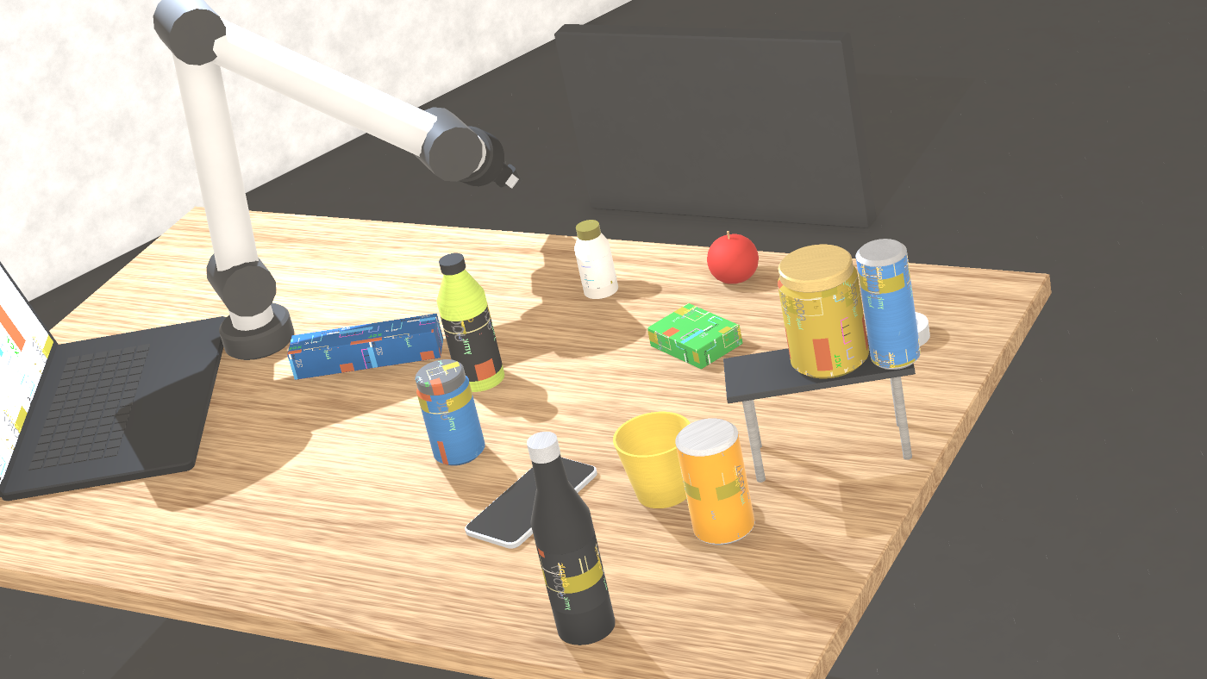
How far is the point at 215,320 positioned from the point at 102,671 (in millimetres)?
1212

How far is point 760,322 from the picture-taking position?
2794 millimetres

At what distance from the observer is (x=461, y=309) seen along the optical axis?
2720 mm

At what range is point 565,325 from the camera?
287.7 cm

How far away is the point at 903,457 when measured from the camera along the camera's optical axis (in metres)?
2.493

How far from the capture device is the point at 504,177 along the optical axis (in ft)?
9.674

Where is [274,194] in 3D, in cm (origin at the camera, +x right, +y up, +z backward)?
(-79.3, 35.0, -554.7)

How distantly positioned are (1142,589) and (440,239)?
4.363 feet

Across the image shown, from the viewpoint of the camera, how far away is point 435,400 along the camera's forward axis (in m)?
2.597

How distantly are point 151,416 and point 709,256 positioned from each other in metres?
0.720

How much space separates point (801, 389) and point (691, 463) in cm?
15.7

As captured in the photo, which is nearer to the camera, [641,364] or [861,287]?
[861,287]

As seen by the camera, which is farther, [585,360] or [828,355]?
[585,360]

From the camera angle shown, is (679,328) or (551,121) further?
(551,121)

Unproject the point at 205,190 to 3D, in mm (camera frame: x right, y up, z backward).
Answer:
(-493, 184, -2854)

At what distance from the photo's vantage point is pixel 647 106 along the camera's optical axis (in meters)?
4.945

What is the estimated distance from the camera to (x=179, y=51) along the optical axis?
2740mm
